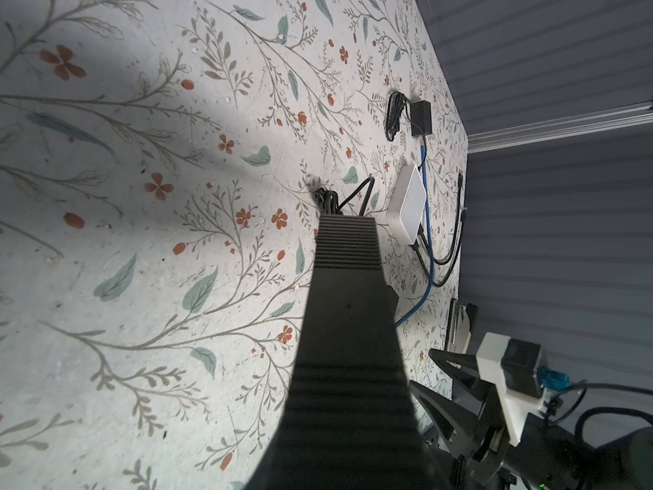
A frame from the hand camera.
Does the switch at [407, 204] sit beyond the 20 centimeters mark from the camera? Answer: yes
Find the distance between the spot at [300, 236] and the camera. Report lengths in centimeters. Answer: 26.1
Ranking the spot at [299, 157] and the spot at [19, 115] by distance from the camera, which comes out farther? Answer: spot at [299, 157]
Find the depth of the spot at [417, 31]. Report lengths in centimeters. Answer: 47.6
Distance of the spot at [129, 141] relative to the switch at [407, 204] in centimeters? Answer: 33.7
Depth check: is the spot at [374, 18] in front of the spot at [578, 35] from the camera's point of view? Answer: yes
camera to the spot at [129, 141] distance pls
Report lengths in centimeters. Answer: 15.8
